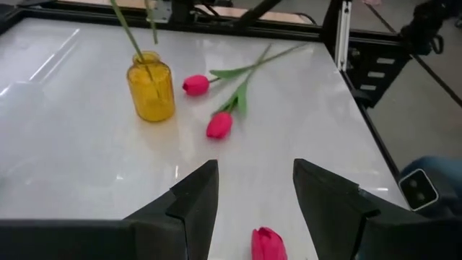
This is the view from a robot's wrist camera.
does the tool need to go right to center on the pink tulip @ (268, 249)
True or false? true
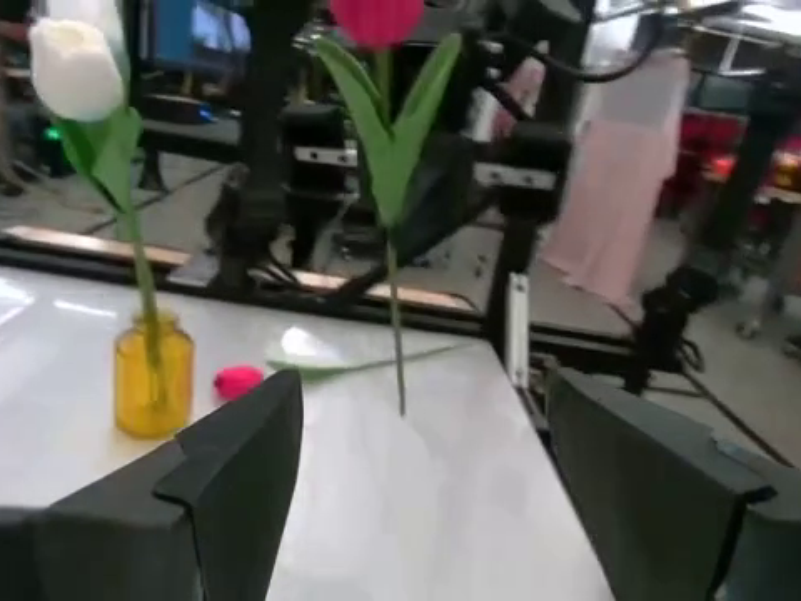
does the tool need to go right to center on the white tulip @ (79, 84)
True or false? false
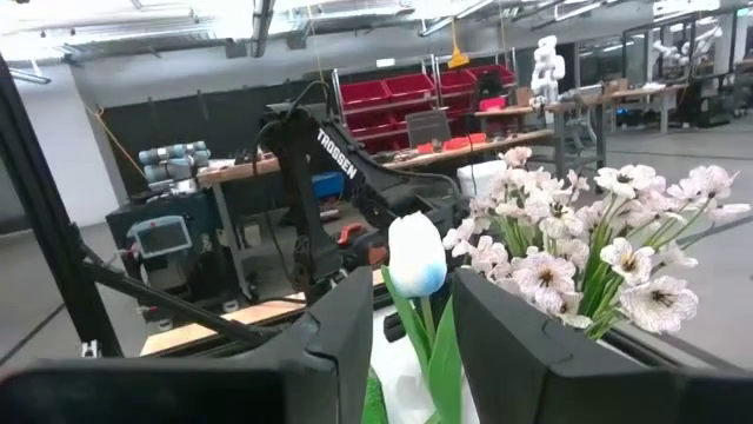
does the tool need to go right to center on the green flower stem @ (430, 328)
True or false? true
